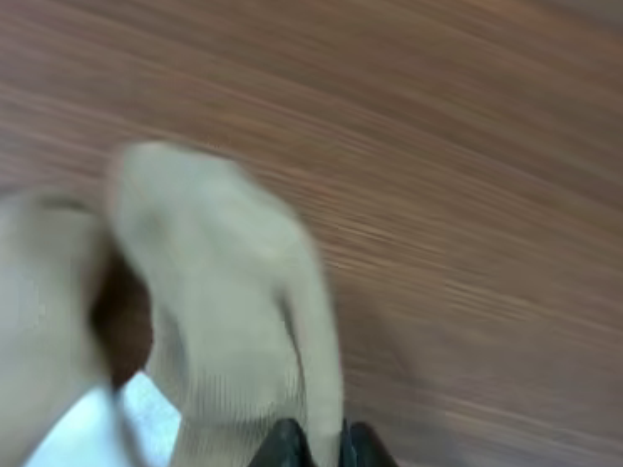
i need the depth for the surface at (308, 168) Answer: 21.4 cm.
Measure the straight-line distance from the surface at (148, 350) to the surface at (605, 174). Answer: 21.1 cm.
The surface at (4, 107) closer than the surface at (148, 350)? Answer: No.
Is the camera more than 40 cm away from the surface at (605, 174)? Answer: No.
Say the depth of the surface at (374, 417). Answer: 18.0 cm.
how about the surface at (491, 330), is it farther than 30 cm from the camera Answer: No.
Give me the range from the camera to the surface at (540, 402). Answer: 19.4 cm.
